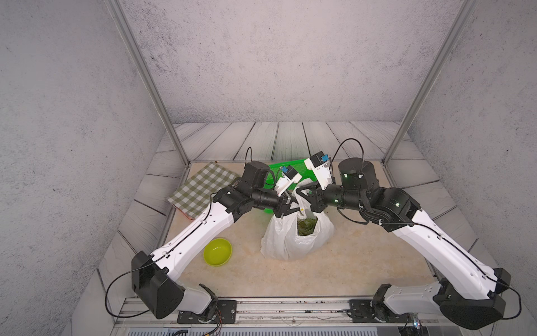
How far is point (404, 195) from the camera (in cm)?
44.0
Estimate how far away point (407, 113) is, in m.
1.027
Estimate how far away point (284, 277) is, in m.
0.830
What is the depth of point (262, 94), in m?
0.974
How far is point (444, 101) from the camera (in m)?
0.846
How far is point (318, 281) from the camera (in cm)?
82.0
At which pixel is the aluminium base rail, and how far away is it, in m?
(333, 312), 0.760 m
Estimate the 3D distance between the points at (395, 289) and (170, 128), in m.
1.149
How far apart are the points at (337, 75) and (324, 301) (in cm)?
90.9
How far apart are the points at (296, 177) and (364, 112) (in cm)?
65.3
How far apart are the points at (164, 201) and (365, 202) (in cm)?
94.3
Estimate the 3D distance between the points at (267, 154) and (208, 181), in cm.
36.8
